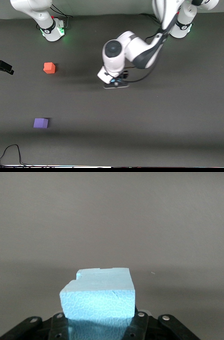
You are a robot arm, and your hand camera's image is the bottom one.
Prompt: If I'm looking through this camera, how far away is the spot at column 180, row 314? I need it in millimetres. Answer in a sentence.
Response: The spot at column 180, row 314 sits 368 millimetres from the camera.

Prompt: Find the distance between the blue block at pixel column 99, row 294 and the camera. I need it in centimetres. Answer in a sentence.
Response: From where the picture was taken, the blue block at pixel column 99, row 294 is about 10.6 centimetres away.

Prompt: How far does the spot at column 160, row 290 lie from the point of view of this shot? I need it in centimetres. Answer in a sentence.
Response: The camera sees the spot at column 160, row 290 at a depth of 35.6 centimetres.

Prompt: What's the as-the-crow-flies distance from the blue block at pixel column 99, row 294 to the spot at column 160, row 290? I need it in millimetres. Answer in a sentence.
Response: The blue block at pixel column 99, row 294 and the spot at column 160, row 290 are 291 millimetres apart.

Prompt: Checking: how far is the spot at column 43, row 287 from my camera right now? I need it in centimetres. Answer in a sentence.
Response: The depth of the spot at column 43, row 287 is 35.5 centimetres.

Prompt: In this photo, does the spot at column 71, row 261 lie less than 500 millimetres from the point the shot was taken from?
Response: Yes

